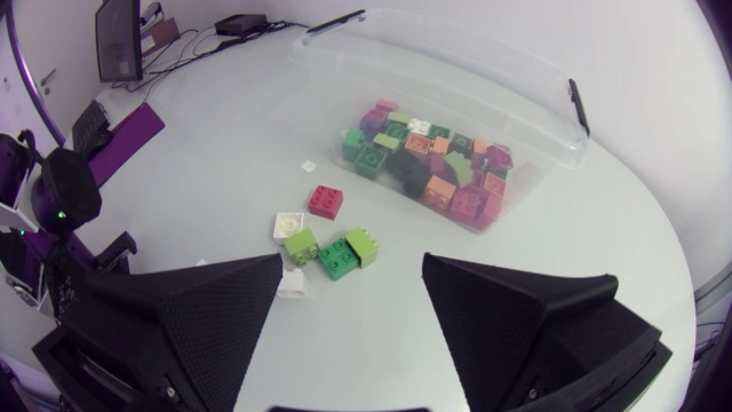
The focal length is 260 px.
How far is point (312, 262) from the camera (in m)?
0.277
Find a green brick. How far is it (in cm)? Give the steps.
Location: (339, 259)
Opposite edges: (330, 245), (347, 271)
Span in the image = √((347 - 330)² + (271 - 245)²) = 31 px
Real span ≈ 3.3 cm
Distance from the camera = focal length · real span / span in the image = 260 · 3.3 / 31 = 27.7 cm
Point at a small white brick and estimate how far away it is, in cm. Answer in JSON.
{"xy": [291, 221], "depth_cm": 28.5}
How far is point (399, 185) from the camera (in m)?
0.314
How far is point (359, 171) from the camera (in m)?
0.341
